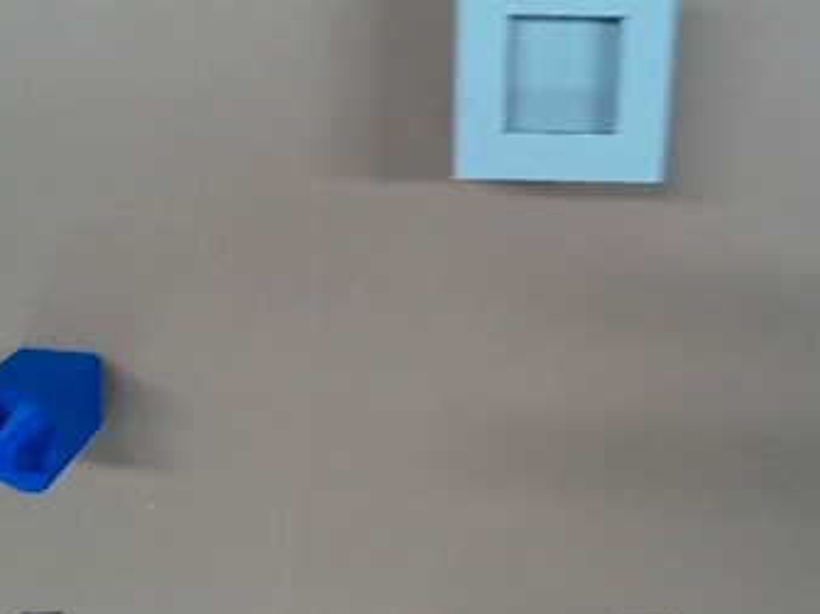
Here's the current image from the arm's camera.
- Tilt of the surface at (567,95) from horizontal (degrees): 2 degrees
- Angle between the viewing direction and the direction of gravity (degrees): 16 degrees
